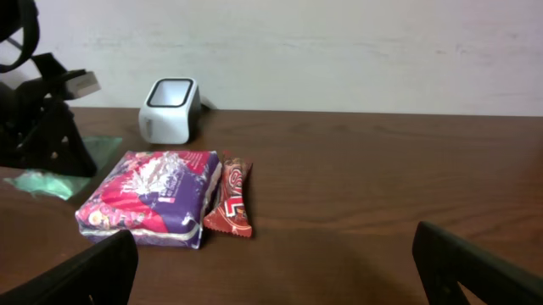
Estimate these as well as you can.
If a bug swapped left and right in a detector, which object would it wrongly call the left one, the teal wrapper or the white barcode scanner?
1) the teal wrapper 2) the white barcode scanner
2
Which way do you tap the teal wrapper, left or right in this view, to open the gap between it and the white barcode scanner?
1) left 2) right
1
